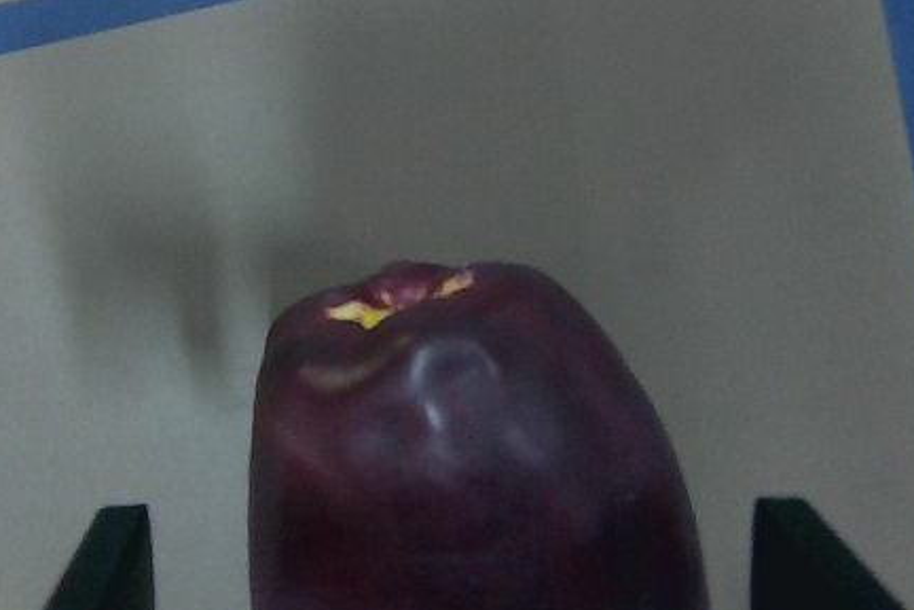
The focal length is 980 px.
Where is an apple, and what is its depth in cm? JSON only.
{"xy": [474, 488], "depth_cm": 15.2}
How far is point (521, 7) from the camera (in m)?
0.191
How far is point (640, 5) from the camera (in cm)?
19.1
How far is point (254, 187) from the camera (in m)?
0.193
